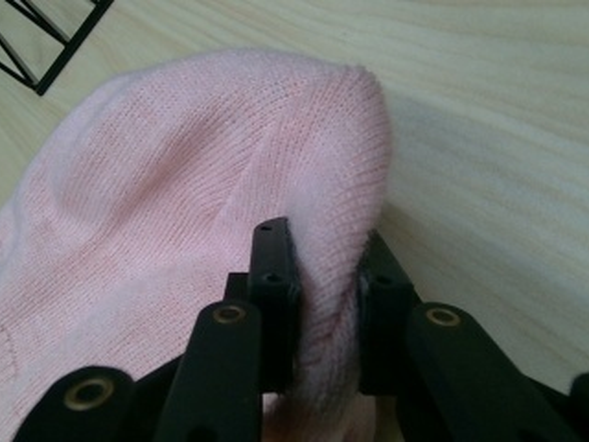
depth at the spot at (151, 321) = 4.9 in
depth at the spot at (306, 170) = 3.7 in
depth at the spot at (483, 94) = 5.2 in
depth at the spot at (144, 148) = 5.0 in
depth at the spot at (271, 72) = 4.2 in
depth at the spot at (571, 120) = 4.7 in
